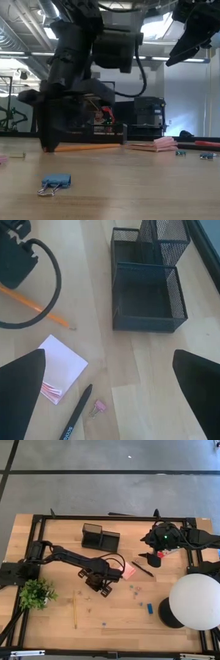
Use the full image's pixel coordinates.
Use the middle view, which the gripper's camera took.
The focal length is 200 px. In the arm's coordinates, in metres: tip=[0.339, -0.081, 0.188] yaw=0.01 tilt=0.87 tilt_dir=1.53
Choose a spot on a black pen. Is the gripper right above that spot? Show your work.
Black pen: at (79, 406)
Where the gripper would land: (87, 409)
Error right in the image: about -0.011 m
Error up in the image: about 0.004 m
Image right, in the arm's axes = (cos(yaw), sin(yaw)) = (cos(0.01), sin(0.01)) = (1.000, 0.010)
Image up, in the arm's axes = (-sin(yaw), cos(yaw)) = (-0.010, 1.000)
Move = error right * image right + error up * image up = -0.011 * (1.000, 0.010) + 0.004 * (-0.010, 1.000) = (-0.011, 0.004) m
Goal = tip + move = (0.339, -0.081) + (-0.011, 0.004) = (0.328, -0.077) m
Distance to move = sqrt((-0.011)^2 + 0.004^2) = 0.012 m
Lined up (within 0.02 m)? 0.012 < 0.02, so yes
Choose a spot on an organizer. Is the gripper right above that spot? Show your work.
Organizer: at (150, 288)
Where the gripper would land: (87, 409)
Error right in the image: about 0.117 m
Error up in the image: about 0.213 m
Image right, in the arm's axes = (cos(yaw), sin(yaw)) = (cos(0.01), sin(0.01)) = (1.000, 0.010)
Image up, in the arm's axes = (-sin(yaw), cos(yaw)) = (-0.010, 1.000)
Move = error right * image right + error up * image up = 0.117 * (1.000, 0.010) + 0.213 * (-0.010, 1.000) = (0.115, 0.214) m
Goal = tip + move = (0.339, -0.081) + (0.115, 0.214) = (0.454, 0.133) m
Distance to move = sqrt(0.115^2 + 0.214^2) = 0.243 m
Lined up (within 0.02 m)? 0.243 >= 0.02, so no
